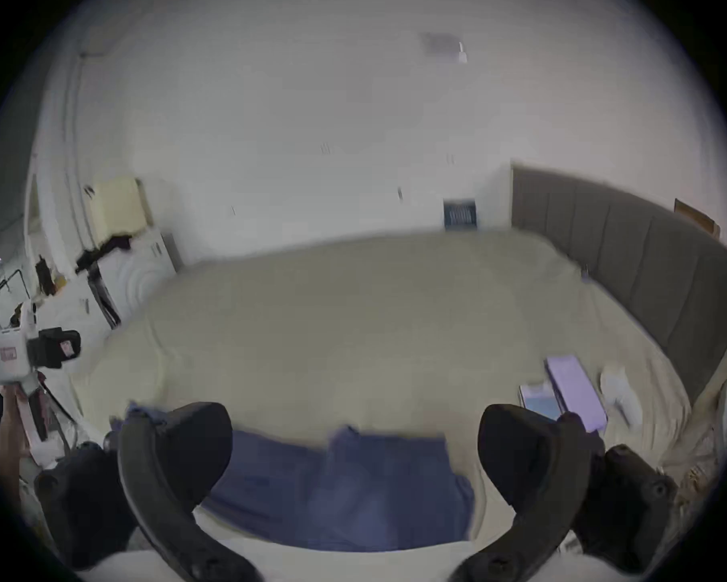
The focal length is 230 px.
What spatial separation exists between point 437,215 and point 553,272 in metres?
0.681

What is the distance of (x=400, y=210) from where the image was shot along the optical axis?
1110 mm

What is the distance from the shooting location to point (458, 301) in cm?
56.1

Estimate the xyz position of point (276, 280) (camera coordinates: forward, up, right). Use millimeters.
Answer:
(947, 45, -381)

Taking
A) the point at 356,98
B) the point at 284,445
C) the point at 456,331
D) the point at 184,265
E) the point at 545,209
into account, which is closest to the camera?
the point at 284,445

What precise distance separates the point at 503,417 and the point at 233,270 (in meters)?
1.426

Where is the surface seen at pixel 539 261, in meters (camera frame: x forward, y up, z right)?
(0.609, 0.100, 0.587)

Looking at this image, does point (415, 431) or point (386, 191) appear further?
point (386, 191)

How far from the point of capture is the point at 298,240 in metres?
1.249

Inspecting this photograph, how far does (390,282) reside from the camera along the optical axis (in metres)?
0.724

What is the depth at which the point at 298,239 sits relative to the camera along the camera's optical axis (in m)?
1.244

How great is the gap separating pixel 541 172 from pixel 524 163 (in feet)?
0.689

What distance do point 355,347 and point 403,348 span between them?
4.24 inches

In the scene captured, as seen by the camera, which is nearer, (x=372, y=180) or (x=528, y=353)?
(x=528, y=353)

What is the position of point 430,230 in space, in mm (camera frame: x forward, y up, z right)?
(1140, 321, 352)

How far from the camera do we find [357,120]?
35.58 inches

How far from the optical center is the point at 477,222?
1.082 metres

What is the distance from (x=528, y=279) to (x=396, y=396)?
0.510 meters

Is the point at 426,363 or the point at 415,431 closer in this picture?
the point at 415,431

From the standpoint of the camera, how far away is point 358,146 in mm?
972

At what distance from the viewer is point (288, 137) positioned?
0.966 metres

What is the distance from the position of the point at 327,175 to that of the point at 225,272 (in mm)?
818

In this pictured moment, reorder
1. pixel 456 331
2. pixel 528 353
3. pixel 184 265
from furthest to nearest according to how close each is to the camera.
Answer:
pixel 184 265 → pixel 456 331 → pixel 528 353
